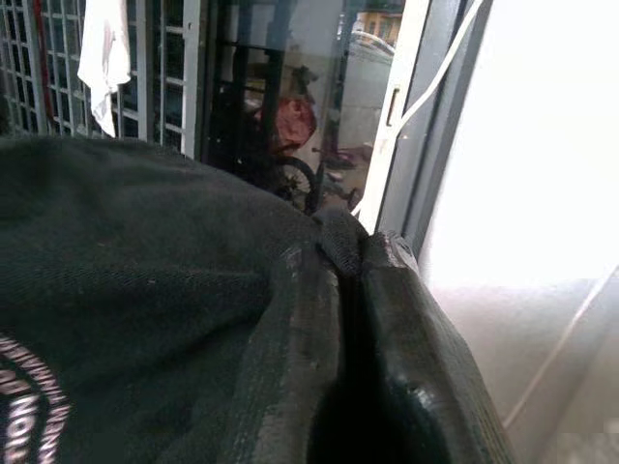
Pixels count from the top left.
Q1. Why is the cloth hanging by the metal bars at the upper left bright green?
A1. The cloth hanging by the metal bars is not bright green; it is white.

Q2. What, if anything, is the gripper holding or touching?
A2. The gripper appears to be touching dark fabric, although it is not clear whether the fabric is held firmly.

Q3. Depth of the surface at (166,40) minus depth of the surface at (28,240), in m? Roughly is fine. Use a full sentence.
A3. The camera's distance to the surface at (166,40) is greater than its distance to the surface at (28,240) by 0.92 meters.

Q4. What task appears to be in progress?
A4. The task appears to involve handling a piece of fabric, possibly a garment.

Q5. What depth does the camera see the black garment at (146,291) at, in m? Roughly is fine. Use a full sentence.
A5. Looking through the camera, the black garment at (146,291) is about 0.11 meters away.

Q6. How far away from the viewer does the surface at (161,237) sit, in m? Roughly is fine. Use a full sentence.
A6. Relative to the camera, the surface at (161,237) sits at a depth of 0.12 meters.

